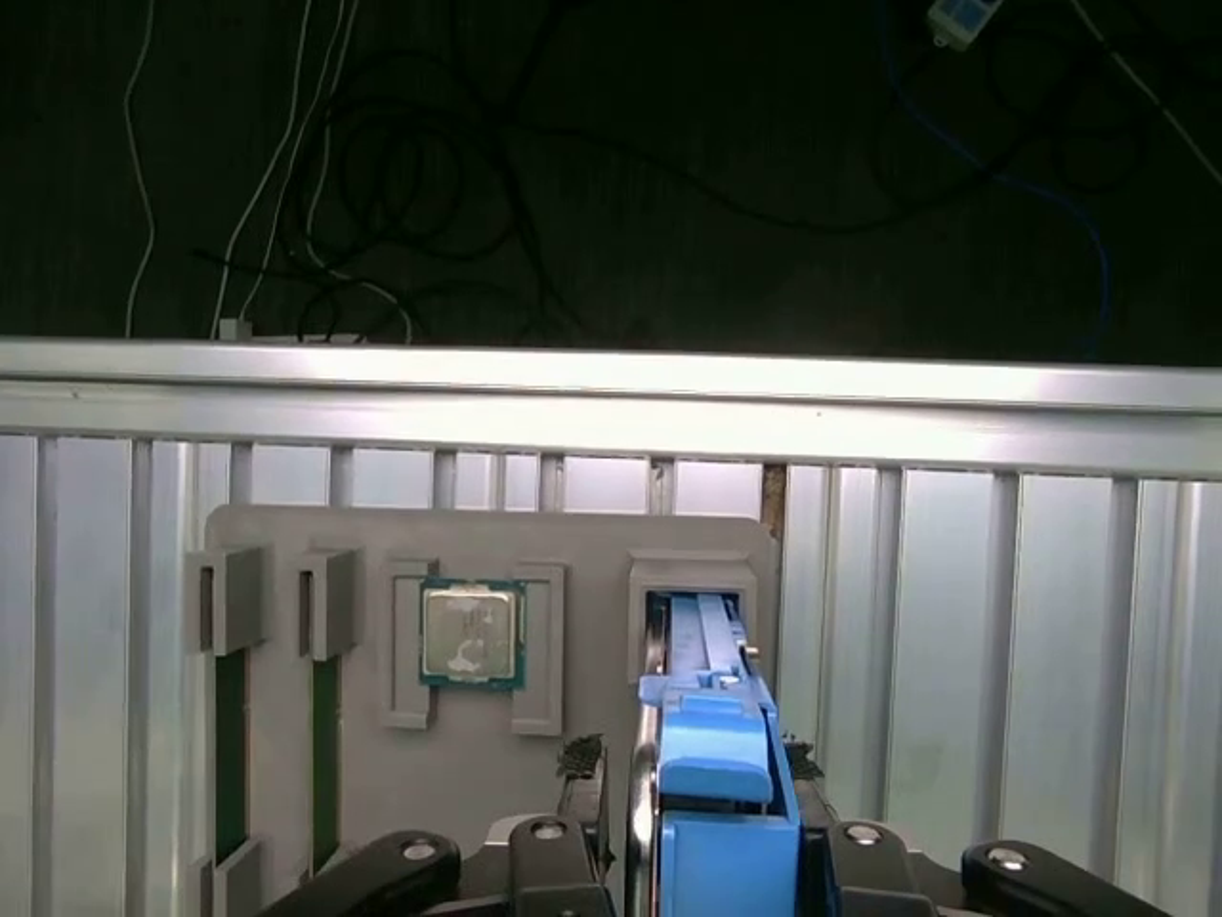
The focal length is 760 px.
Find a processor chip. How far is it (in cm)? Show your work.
Pixel: (468, 619)
Edges: (470, 682), (473, 583)
Size in pixels = √((473 − 470)² + (682 − 583)²) = 99 px
Actual size ≈ 3.4 cm
Depth = focal length × actual size / size in pixels = 760 × 3.4 / 99 = 26.1 cm
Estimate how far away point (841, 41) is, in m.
1.055
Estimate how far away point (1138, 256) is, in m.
1.038
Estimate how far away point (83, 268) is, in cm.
118.6
